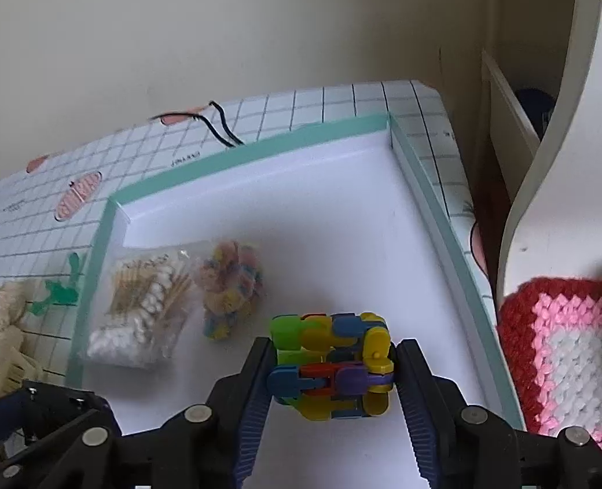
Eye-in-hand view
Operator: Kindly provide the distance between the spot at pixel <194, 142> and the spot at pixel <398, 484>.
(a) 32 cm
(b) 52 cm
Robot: (a) 32 cm
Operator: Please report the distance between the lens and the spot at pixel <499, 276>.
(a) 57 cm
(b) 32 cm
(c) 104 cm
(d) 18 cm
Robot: (d) 18 cm
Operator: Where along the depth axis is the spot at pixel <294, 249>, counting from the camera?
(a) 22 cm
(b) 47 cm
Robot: (a) 22 cm
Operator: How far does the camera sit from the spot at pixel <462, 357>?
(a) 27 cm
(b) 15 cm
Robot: (b) 15 cm
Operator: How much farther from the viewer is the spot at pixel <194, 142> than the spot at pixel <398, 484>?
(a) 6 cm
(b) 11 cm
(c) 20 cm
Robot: (c) 20 cm
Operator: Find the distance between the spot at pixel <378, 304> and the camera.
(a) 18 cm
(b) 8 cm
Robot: (a) 18 cm
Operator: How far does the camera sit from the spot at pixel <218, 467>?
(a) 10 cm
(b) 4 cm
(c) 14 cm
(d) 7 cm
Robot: (d) 7 cm
